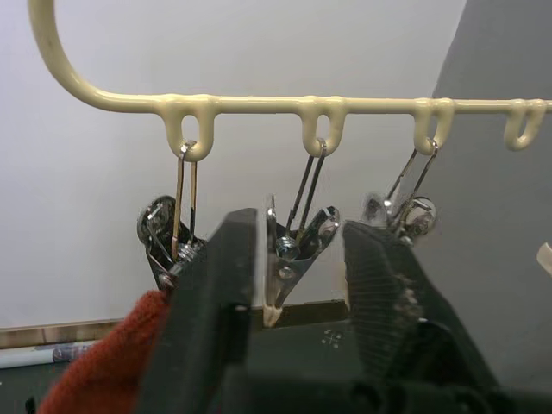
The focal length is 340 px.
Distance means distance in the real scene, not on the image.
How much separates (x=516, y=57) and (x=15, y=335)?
1.14 m

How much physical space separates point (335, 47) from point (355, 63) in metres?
0.05

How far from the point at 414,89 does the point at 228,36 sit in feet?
1.25

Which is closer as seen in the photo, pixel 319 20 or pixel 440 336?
pixel 440 336

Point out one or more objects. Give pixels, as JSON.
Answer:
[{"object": "metal clip", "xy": [289, 260]}]

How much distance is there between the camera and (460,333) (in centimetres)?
6.4

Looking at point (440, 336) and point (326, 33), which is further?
point (326, 33)

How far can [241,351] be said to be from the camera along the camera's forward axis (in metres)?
0.07

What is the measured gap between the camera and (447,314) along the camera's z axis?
2.62 inches

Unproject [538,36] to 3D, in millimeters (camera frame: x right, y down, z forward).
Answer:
(399, -261, 510)

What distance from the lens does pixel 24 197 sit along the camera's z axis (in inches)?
23.61

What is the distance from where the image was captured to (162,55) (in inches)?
20.84

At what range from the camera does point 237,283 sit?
0.07 metres

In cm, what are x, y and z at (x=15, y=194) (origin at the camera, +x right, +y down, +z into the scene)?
(-46.4, -2.4, 59.4)

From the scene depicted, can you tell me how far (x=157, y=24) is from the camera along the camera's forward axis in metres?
0.51

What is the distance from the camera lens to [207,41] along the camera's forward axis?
1.761ft

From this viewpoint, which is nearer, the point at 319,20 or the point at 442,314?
the point at 442,314
